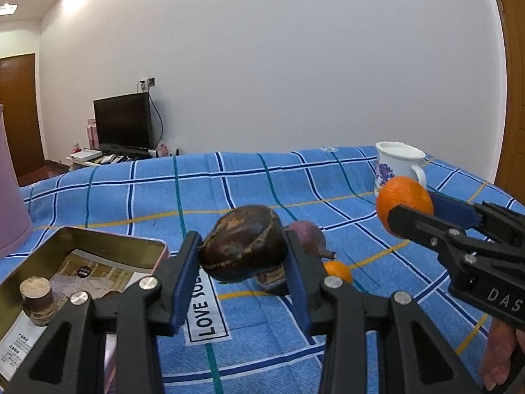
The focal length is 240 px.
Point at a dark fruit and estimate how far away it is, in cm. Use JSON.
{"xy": [244, 243], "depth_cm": 9.5}
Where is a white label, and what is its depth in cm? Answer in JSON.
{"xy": [205, 325], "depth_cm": 17.3}
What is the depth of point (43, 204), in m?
0.324
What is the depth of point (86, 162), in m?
1.829
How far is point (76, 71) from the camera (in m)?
2.141
